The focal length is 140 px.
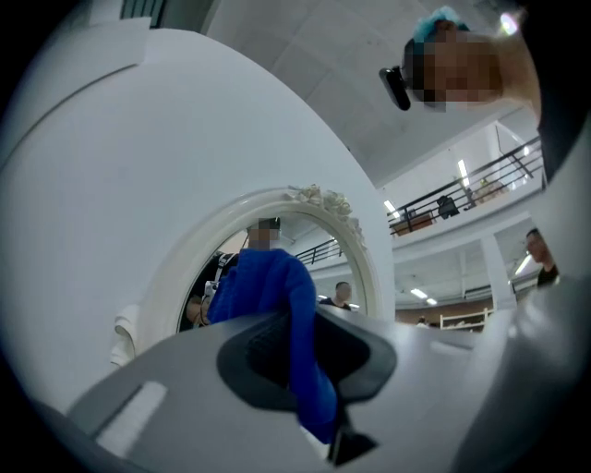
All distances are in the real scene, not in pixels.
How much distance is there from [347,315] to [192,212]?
0.267 meters

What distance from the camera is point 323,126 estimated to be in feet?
2.449

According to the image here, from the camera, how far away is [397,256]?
2321mm

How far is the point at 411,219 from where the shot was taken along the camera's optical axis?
251.8 centimetres

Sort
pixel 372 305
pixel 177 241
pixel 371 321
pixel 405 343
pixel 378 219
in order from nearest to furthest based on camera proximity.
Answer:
1. pixel 405 343
2. pixel 371 321
3. pixel 177 241
4. pixel 372 305
5. pixel 378 219

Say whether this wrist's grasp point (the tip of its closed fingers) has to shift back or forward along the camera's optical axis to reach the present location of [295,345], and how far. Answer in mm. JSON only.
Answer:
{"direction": "back", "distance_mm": 28}

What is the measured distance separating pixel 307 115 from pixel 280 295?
94.1 centimetres

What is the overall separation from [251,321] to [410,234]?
297.2 centimetres

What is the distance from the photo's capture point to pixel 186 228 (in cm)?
19.2

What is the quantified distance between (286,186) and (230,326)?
29.7 centimetres

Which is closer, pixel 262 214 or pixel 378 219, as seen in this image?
pixel 262 214

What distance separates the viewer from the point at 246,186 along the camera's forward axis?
0.288 metres

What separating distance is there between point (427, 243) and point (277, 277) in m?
2.854

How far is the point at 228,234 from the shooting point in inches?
8.81

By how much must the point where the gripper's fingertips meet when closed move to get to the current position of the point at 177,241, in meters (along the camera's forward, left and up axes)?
(0.064, 0.193, 0.045)

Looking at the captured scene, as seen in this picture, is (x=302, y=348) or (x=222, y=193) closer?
(x=302, y=348)

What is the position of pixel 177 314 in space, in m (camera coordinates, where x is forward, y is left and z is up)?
(0.152, 0.180, -0.117)

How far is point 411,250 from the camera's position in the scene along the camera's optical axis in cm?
211.7

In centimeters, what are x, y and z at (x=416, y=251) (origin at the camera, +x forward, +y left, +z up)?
(202.9, -207.4, -27.3)

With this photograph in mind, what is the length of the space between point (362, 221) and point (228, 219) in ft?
1.743

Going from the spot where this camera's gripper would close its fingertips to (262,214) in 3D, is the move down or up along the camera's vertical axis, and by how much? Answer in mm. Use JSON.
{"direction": "up", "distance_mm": 96}

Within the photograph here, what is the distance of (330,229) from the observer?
40.6 cm

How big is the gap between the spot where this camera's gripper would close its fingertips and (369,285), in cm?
35.8

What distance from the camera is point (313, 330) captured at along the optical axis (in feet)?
0.287

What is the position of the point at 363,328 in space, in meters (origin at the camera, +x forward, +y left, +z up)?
(0.062, -0.034, -0.049)

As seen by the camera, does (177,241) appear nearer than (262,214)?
Yes

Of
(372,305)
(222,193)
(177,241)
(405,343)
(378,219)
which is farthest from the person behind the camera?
(378,219)
